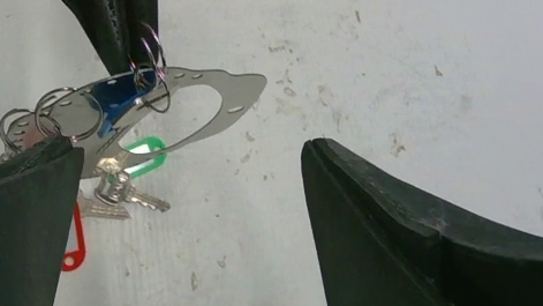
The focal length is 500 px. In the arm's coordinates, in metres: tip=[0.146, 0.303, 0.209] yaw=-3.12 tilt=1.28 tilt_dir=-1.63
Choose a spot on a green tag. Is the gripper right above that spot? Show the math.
Green tag: pixel (150, 144)
Going straight down, the gripper lands at: (108, 230)
Error right in the image ~ 0.026 m
Error up in the image ~ 0.061 m
Image right, in the arm's axes = (cos(yaw), sin(yaw)) = (cos(-3.12), sin(-3.12)) = (-1.000, -0.022)
Image up, in the arm's axes = (-sin(yaw), cos(yaw)) = (0.022, -1.000)
Move = error right * image right + error up * image up = 0.026 * (-1.000, -0.022) + 0.061 * (0.022, -1.000) = (-0.025, -0.062) m
Goal = tip + move = (0.146, 0.303) + (-0.025, -0.062) = (0.121, 0.241) m
Length of the move = sqrt((-0.025)**2 + (-0.062)**2) = 0.067 m
Lined up (within 0.02 m)? 0.067 >= 0.02, so no
